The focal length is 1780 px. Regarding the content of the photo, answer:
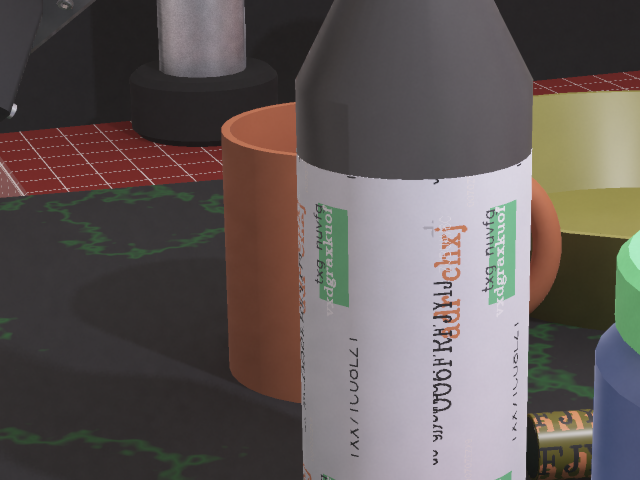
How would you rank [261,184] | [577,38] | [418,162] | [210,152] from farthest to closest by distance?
[577,38]
[210,152]
[261,184]
[418,162]

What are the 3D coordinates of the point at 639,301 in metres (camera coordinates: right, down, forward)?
(0.054, 0.010, 0.299)

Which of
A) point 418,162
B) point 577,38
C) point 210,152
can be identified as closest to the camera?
point 418,162

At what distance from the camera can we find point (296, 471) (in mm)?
560

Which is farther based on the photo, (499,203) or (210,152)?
(210,152)

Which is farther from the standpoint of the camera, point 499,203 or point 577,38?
point 577,38

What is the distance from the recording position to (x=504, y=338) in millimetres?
481

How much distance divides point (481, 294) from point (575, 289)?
0.20 meters

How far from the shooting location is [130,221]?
82.0cm

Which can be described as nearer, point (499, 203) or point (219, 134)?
point (499, 203)

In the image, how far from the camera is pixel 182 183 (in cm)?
88.0

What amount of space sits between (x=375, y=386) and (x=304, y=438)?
4.0cm

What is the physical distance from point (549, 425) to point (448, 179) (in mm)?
117

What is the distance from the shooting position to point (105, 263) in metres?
0.76

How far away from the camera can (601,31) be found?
1166 millimetres

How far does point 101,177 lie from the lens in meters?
0.90

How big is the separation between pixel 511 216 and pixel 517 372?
0.152ft

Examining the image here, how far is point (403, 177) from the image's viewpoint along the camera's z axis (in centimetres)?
45.7

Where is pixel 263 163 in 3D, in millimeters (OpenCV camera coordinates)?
(-19, -26, 592)

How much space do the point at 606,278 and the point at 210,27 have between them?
357 mm

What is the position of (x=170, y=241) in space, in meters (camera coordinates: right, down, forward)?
(-0.066, 0.001, 0.790)

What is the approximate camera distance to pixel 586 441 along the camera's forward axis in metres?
0.54

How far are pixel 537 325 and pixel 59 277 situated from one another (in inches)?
8.02
